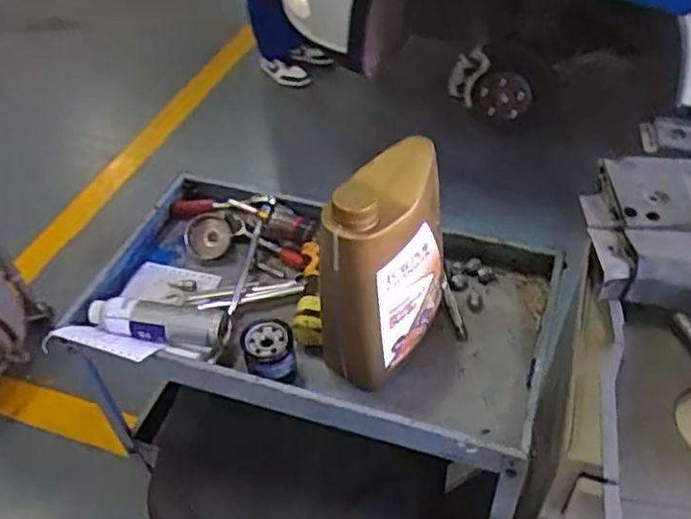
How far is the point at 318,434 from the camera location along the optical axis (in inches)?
41.74

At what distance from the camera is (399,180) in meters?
0.776

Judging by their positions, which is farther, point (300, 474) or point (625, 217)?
point (300, 474)

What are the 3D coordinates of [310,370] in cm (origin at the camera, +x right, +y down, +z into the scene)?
(-5.0, 16.1, 97.3)

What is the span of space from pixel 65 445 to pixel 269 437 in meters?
0.911

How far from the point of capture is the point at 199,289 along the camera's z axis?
3.506ft

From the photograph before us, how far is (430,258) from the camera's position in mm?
845

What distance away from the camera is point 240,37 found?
8.500ft

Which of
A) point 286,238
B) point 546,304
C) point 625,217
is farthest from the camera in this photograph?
point 286,238

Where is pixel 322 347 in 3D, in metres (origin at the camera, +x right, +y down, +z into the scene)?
(-0.032, 0.127, 0.970)

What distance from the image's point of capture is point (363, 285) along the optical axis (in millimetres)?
818

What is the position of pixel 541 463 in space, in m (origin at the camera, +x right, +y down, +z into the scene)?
(0.288, 0.299, 0.968)

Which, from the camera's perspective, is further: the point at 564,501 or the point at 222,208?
the point at 222,208

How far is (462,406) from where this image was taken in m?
0.915

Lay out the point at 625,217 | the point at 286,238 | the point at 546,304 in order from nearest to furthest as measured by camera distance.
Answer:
the point at 625,217, the point at 546,304, the point at 286,238

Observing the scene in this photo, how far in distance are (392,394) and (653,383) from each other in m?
0.335

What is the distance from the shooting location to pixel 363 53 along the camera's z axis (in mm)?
1945

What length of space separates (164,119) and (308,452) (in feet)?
6.256

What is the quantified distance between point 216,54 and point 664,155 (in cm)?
207.8

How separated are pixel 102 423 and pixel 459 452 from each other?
1199 millimetres

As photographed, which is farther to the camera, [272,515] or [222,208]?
[222,208]

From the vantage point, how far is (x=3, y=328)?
1.661 meters
